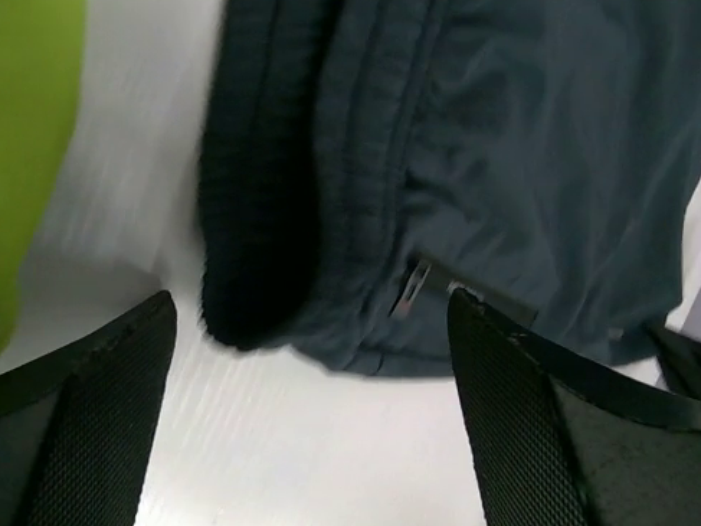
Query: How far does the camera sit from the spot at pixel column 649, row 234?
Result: 0.403 m
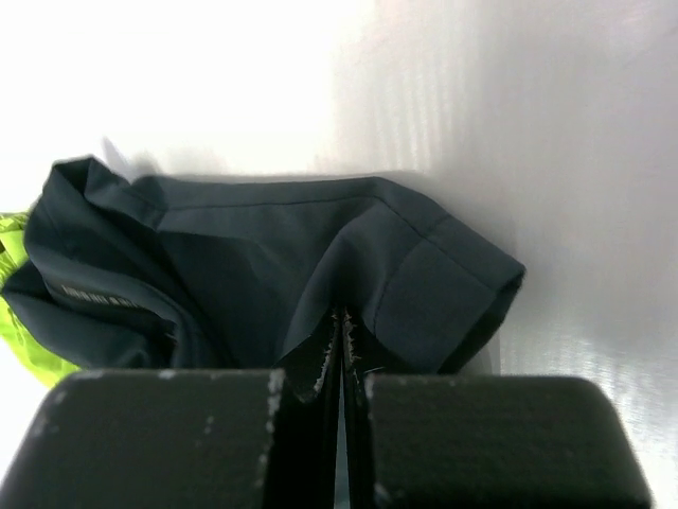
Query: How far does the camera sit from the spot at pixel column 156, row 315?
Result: 0.188 m
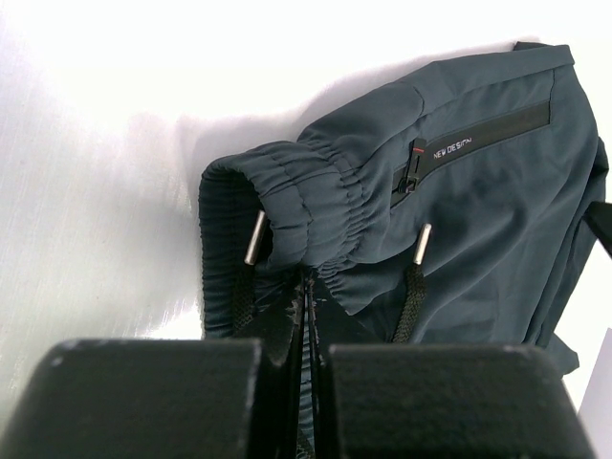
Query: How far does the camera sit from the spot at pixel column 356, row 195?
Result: 0.156 m
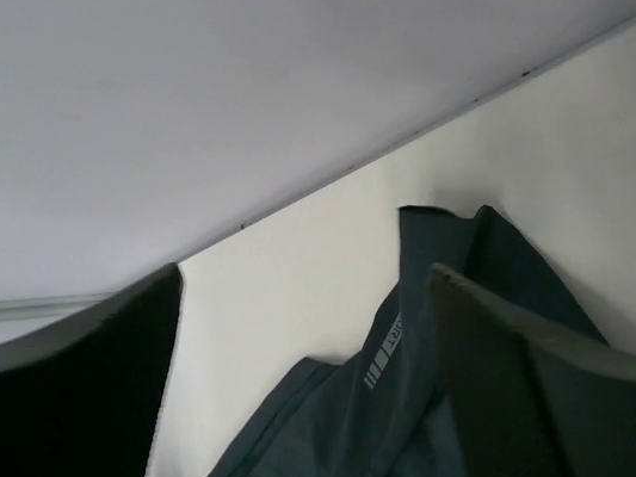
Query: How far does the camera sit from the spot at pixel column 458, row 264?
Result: 0.249 m
